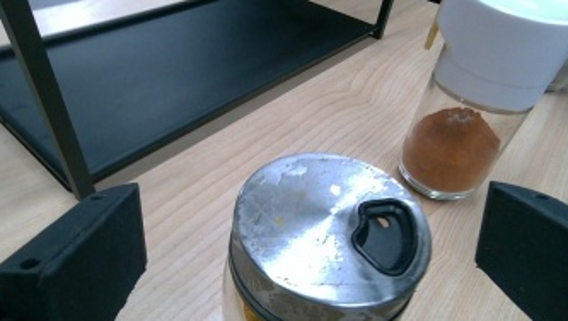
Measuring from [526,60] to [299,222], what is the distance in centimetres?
20.1

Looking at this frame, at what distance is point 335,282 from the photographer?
10.6 centimetres

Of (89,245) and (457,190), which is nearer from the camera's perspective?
(89,245)

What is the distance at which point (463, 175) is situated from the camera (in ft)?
0.99

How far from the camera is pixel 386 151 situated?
1.233 ft

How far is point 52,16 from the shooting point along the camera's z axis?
504 millimetres

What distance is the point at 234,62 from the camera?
17.62 inches

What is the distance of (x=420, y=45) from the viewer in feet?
1.89

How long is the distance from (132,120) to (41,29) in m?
0.25

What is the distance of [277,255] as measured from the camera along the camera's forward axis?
0.11m

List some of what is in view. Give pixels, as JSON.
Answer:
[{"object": "steel-lidded jar", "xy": [326, 262]}]

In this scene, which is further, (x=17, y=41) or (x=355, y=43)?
(x=355, y=43)

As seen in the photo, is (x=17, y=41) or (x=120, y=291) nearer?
(x=120, y=291)

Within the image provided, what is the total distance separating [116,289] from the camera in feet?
0.26

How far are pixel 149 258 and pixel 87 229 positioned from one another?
201mm

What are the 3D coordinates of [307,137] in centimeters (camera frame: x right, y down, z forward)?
(2.4, -2.3, 37.9)

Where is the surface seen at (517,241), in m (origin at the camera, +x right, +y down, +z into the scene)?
(0.054, 0.019, 0.087)

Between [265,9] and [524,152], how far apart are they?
1.334ft
